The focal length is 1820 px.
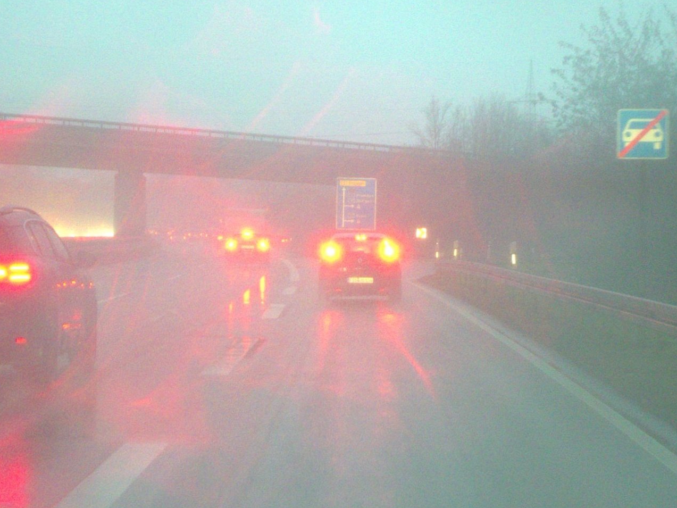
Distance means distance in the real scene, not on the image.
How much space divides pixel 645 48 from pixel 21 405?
977 centimetres

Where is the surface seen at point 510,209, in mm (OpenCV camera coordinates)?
(2073, -528, 21941)

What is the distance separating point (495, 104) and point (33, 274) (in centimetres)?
826

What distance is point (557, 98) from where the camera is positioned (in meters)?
21.9

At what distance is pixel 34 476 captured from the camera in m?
15.1

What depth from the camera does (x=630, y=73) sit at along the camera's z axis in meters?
21.7

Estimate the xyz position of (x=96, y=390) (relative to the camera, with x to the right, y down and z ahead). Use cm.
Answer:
(-203, 114, 1540)

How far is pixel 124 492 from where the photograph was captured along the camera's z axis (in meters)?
10.4

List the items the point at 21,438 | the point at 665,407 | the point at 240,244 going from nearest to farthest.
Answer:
1. the point at 21,438
2. the point at 665,407
3. the point at 240,244

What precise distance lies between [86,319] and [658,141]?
8.94 meters

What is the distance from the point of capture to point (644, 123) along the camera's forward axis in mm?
21704

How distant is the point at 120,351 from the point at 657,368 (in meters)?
8.55

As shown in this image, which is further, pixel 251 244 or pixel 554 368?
pixel 251 244

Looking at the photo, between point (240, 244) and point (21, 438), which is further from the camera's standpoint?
point (240, 244)

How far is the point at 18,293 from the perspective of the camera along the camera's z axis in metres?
15.2

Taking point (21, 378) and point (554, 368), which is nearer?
point (21, 378)

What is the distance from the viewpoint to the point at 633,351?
854 inches

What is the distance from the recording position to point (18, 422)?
1513 centimetres

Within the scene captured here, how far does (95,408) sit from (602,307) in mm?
8460

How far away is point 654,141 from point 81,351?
903cm

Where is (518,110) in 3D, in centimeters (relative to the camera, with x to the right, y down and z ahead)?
(216, -172, 2190)

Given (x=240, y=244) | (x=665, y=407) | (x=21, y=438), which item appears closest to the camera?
(x=21, y=438)

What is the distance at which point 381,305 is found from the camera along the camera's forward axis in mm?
35472
